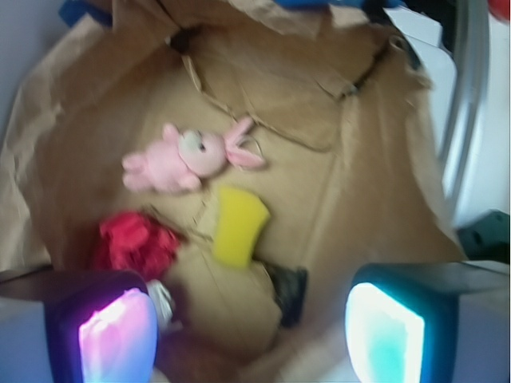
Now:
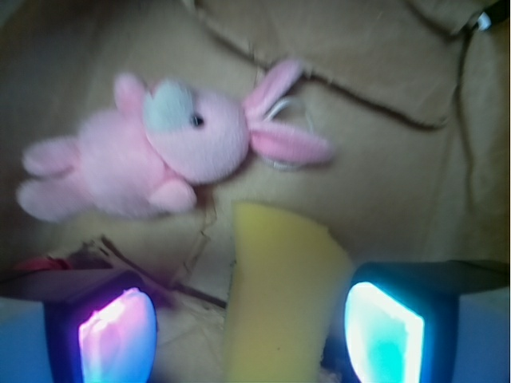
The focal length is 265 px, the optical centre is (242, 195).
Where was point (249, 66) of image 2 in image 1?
[228, 117]
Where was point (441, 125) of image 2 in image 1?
[327, 149]
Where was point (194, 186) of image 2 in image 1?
[200, 178]
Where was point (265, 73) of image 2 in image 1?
[236, 121]
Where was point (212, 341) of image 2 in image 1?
[206, 257]
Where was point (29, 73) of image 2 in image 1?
[114, 117]
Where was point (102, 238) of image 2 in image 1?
[150, 204]
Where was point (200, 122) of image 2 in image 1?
[203, 148]
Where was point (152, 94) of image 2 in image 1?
[183, 136]
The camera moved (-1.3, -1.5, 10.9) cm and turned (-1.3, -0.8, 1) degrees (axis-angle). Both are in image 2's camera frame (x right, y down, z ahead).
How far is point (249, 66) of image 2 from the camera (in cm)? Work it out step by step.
In image 1: (228, 117)
Lens distortion: small
With the camera's turn undone = (228, 117) rotated by (1.3, 0.8, -1) degrees = (230, 111)
Parallax in y = 111 - 66 = 45 px
Pixels from centre = 111 - 195 = -84 px
Depth = (focal length * move down - pixels from centre * move ahead) / parallax = (265 * (-1.5) - (-84) * 10.9) / 45 = (-397.5 - (-915.6)) / 45 = 518.1 / 45 = 11.5 cm
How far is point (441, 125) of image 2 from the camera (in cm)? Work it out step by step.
In image 1: (327, 149)
Lens distortion: too large to triangulate
Depth by eye ~ 11.0 cm
